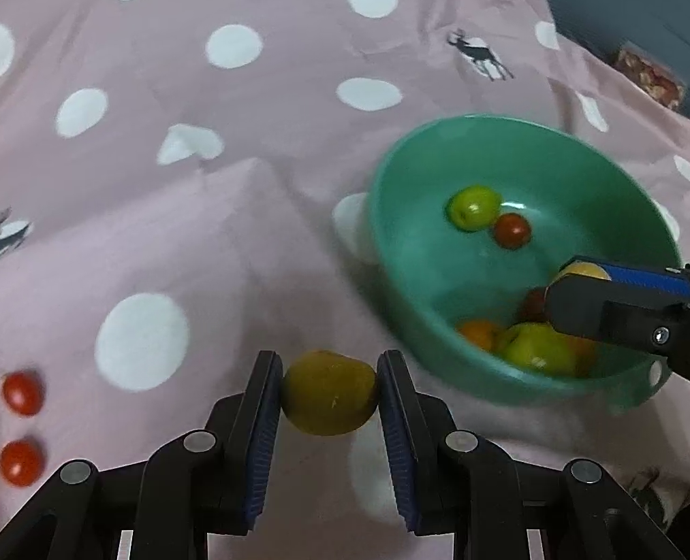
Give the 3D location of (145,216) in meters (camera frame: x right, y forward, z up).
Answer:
(-0.148, 0.284, 0.046)

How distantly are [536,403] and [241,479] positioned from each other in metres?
0.191

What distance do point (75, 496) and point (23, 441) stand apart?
210 mm

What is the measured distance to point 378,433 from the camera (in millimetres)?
206

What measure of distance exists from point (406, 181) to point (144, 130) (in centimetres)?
27.7

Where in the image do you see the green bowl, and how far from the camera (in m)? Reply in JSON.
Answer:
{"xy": [521, 160], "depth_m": 0.296}

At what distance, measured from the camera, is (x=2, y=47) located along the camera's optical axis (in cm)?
32.1

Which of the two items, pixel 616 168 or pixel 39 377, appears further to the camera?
pixel 616 168

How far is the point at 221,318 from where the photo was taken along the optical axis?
26.4 cm

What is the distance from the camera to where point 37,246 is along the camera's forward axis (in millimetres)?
256

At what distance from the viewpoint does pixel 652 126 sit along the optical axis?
1.593ft

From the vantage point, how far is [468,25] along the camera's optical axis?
0.490 m

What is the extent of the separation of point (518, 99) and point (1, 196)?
0.610 m

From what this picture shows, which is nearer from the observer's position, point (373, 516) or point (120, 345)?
point (373, 516)

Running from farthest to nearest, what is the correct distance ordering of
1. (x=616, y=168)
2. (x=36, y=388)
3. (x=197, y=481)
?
1. (x=616, y=168)
2. (x=36, y=388)
3. (x=197, y=481)

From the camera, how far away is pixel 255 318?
0.259m

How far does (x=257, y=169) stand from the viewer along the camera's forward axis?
30.6 centimetres

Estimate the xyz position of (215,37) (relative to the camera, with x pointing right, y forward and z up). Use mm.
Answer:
(-160, 440, 299)
